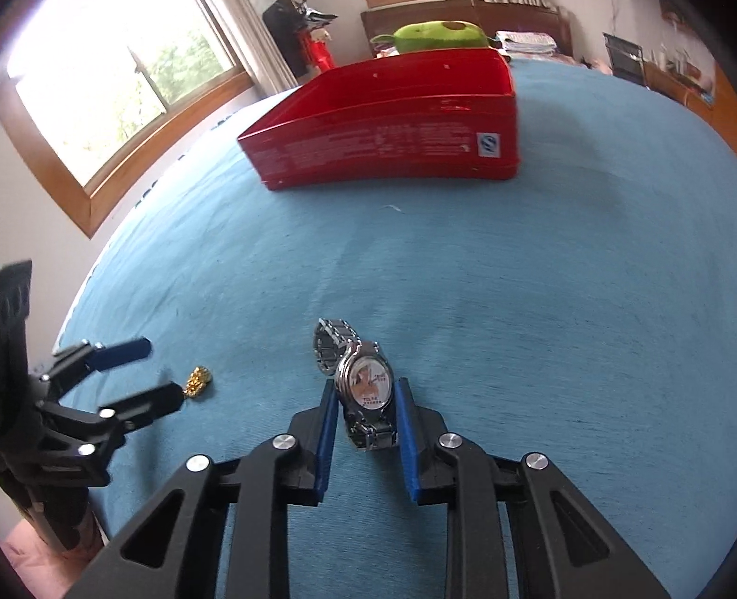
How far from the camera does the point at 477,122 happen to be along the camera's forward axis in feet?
0.51

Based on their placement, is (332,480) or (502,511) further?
(332,480)

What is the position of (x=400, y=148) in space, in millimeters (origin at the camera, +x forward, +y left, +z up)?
(194, -24, 113)

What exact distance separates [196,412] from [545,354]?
0.677 ft

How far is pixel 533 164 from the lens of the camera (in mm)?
188

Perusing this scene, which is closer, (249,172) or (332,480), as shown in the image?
(332,480)

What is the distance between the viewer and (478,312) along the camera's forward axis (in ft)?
0.45

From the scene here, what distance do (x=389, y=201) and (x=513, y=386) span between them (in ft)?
0.49

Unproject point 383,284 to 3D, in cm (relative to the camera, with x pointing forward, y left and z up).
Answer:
(16.4, -0.8, 0.9)

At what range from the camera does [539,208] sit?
0.16 meters

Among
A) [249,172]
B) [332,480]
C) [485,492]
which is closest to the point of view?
[485,492]

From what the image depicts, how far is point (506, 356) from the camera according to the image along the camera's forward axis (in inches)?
4.81

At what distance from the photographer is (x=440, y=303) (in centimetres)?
14.7

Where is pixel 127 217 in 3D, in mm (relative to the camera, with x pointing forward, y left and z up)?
(513, 602, 215)

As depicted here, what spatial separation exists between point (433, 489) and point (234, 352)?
152 mm

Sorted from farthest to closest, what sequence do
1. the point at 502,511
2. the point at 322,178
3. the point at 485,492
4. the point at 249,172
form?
the point at 249,172, the point at 322,178, the point at 502,511, the point at 485,492

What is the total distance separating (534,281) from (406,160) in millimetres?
131

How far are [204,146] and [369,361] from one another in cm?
73.9

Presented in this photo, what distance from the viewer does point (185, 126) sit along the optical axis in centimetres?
117.4

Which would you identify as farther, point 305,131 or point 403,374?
point 305,131

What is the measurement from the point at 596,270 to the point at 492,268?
0.216 ft

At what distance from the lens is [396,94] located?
1.101ft

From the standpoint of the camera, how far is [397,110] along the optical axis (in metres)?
0.17
